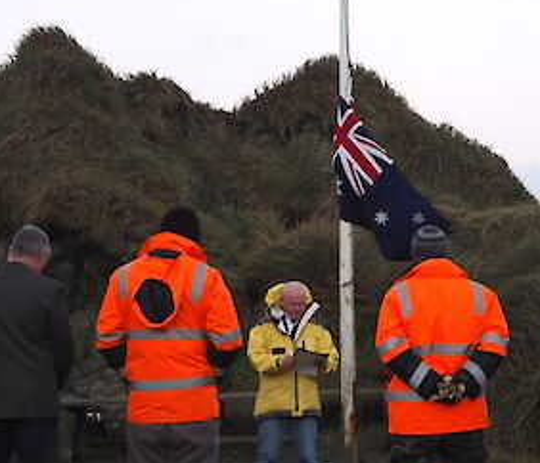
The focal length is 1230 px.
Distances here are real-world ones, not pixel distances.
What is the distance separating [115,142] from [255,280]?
3224 millimetres

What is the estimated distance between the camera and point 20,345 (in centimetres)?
730

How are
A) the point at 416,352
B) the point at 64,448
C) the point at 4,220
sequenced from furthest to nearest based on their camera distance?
the point at 4,220
the point at 64,448
the point at 416,352

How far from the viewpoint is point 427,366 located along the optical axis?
6.92 meters

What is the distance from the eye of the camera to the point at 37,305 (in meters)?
7.32

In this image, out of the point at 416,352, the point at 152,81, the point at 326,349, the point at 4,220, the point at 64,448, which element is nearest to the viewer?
the point at 416,352

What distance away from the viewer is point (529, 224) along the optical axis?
558 inches

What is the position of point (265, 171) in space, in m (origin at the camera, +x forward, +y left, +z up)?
(17.53, 0.06, 0.85)

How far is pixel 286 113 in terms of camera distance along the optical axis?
19.2 meters

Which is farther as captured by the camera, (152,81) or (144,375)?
(152,81)

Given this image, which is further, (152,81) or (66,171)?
(152,81)

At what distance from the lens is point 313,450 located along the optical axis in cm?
890

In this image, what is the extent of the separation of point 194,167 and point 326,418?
590cm

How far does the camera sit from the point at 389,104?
1968cm

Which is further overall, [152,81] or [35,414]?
[152,81]

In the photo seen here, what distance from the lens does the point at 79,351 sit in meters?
12.9

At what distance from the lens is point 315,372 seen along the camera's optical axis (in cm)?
903

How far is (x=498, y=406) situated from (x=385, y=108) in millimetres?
9909

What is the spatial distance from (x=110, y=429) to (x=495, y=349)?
6173 mm

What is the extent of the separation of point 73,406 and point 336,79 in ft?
31.2

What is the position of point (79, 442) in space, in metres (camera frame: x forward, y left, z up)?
(11.90, 1.82, -2.02)

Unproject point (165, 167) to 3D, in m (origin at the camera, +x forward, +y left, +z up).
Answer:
(15.68, 1.31, 0.81)

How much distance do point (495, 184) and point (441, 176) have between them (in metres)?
1.21
